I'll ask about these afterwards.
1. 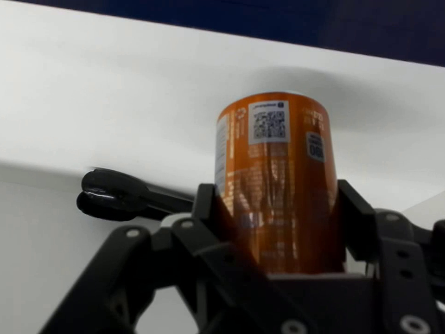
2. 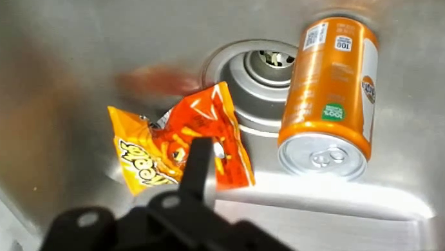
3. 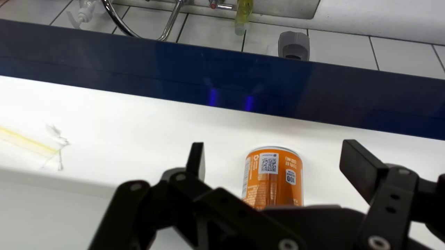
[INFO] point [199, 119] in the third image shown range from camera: 22cm
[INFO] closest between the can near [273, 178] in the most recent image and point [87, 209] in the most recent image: the can near [273, 178] in the most recent image
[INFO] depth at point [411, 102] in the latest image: 22cm
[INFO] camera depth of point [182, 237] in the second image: 10cm
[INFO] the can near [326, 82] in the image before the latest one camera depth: 29cm
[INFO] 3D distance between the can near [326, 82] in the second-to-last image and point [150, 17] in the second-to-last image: 15cm
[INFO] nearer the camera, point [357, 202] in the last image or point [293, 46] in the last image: point [357, 202] in the last image
